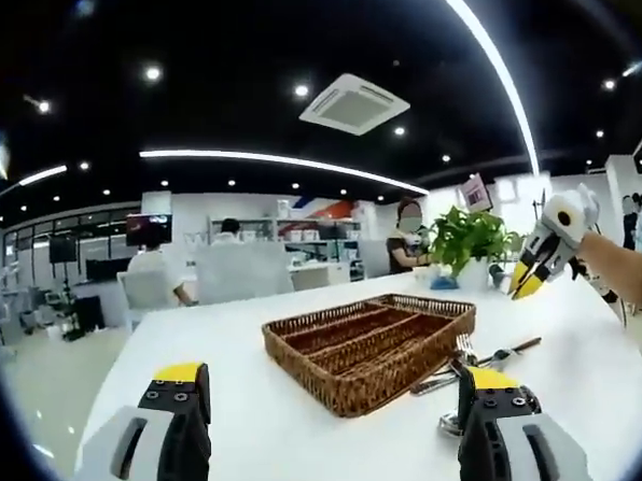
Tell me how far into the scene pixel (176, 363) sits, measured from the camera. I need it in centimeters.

29.7 cm

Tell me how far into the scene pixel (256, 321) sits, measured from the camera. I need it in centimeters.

57.6 cm

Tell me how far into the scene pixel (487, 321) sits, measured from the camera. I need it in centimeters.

37.7 cm

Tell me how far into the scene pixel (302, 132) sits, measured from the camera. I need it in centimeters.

289.1 cm

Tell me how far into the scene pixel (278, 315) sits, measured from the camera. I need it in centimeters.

63.0 cm

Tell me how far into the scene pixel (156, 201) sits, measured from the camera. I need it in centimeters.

355.8 cm

